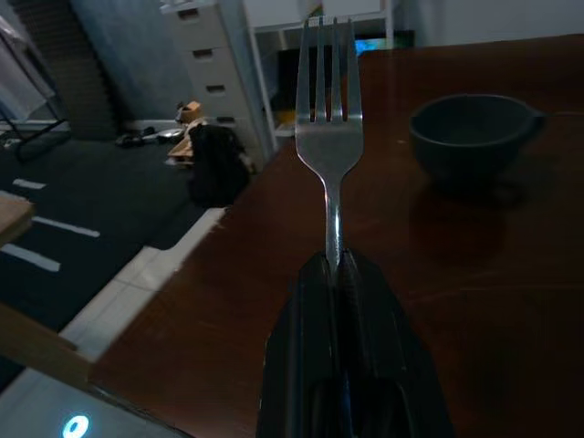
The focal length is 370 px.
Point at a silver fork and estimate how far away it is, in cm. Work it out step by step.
Pixel: (329, 146)
Opposite edges: (297, 150), (362, 150)
Size in pixels = 362 - 297 = 65 px
Physical size ≈ 2.3 cm
Distance from the camera = focal length · physical size / size in pixels = 370 · 2.3 / 65 = 13.1 cm
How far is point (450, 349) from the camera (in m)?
0.235
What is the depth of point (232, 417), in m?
0.225
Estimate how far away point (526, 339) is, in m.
0.232
